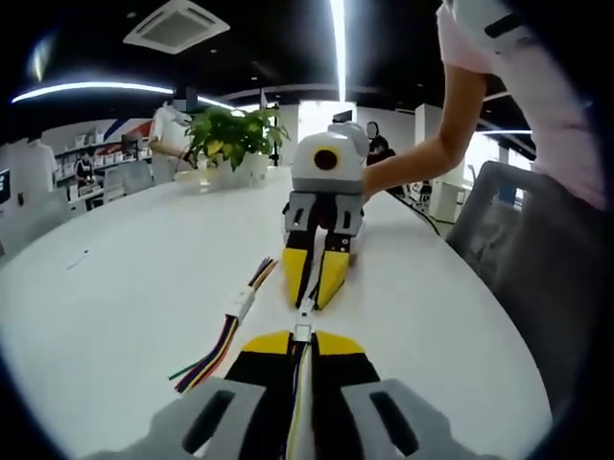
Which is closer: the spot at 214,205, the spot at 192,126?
The spot at 214,205

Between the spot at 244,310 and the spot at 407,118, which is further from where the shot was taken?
The spot at 407,118

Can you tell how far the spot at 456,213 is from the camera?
~3290 millimeters

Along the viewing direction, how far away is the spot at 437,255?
~238 millimeters

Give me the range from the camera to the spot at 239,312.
~135 millimeters

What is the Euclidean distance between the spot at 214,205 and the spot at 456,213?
~4390 millimeters

